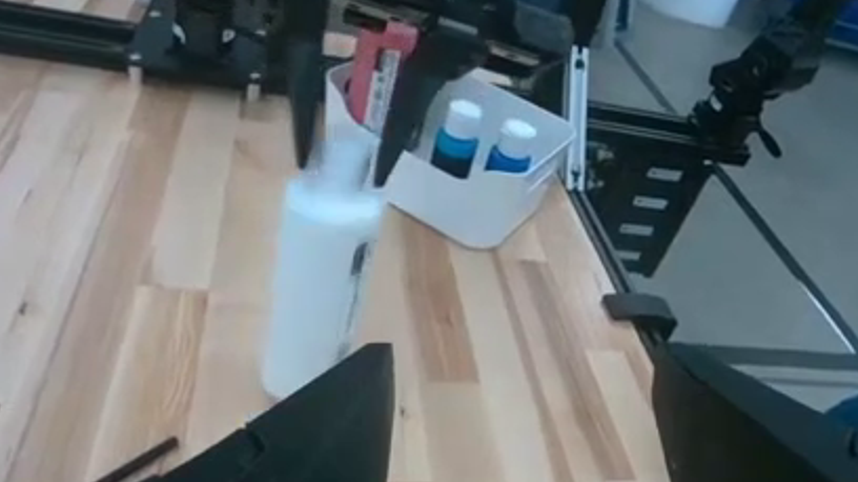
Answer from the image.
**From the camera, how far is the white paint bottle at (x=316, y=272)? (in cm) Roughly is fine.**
34

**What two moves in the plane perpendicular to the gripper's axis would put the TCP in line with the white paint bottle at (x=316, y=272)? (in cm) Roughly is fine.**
left 9 and down 7

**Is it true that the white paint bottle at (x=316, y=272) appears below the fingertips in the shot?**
no

